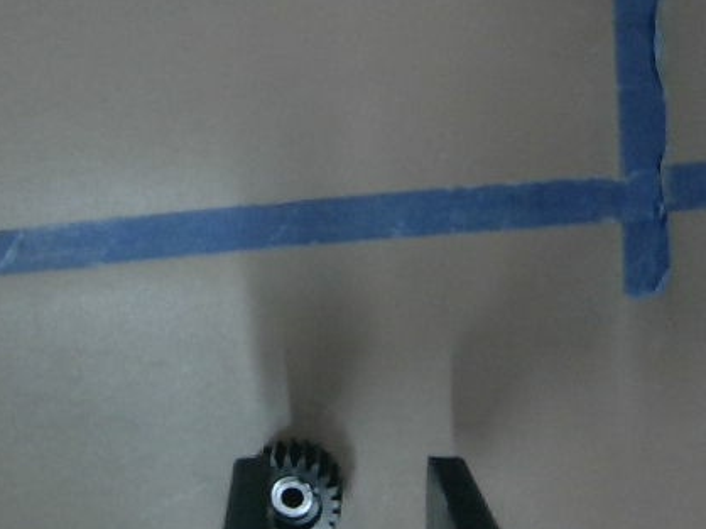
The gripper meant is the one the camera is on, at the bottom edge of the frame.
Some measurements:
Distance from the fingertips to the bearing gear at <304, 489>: 1.8 cm.
